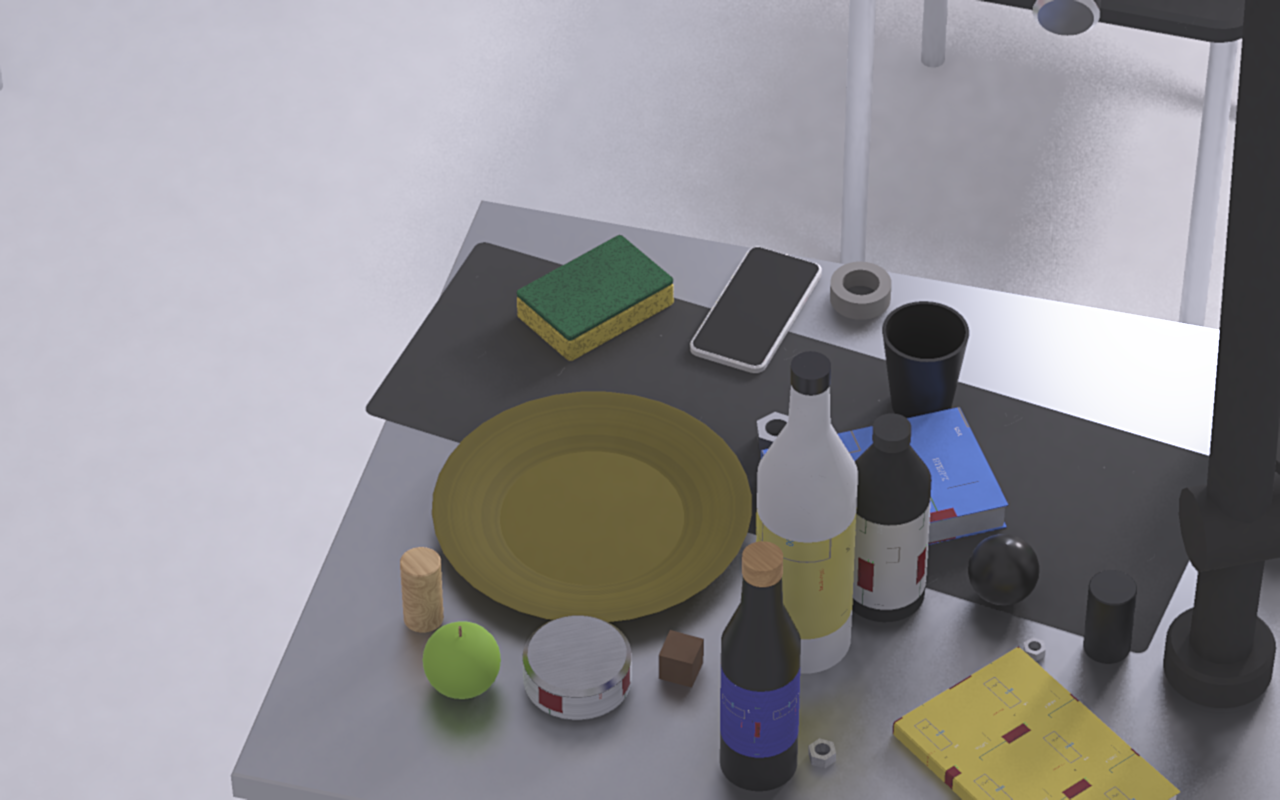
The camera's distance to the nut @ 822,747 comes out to 10.8 ft.
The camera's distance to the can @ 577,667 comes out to 10.9 ft.
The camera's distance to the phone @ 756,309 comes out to 11.9 ft.
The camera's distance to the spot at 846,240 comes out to 15.4 ft.
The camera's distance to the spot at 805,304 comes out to 12.0 ft.
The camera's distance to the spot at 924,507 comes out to 10.9 ft.
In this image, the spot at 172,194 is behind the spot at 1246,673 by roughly 5.1 ft.
